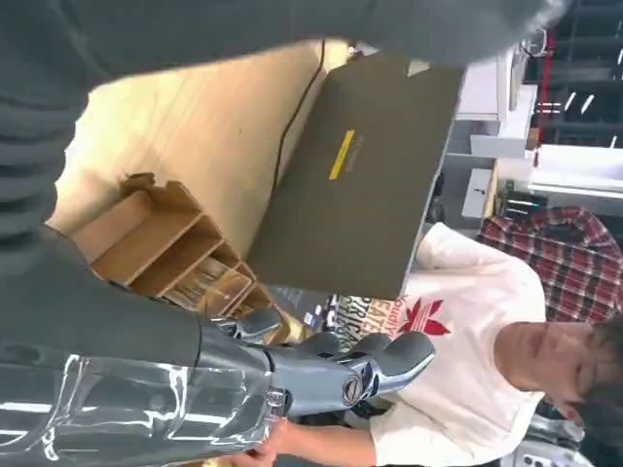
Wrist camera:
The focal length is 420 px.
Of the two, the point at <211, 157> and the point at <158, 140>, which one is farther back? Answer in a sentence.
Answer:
Between the point at <211, 157> and the point at <158, 140>, the one lying at greater depth is the point at <211, 157>.
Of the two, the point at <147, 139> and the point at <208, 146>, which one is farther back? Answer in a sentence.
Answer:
Between the point at <147, 139> and the point at <208, 146>, the one lying at greater depth is the point at <208, 146>.
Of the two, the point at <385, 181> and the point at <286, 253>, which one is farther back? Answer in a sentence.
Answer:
Between the point at <385, 181> and the point at <286, 253>, the one lying at greater depth is the point at <286, 253>.
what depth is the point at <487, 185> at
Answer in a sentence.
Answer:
The distance from the camera to the point at <487, 185> is 291.0 centimeters.
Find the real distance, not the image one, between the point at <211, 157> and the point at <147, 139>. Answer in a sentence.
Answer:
Going straight from the point at <211, 157> to the point at <147, 139> covers 9.0 centimeters.
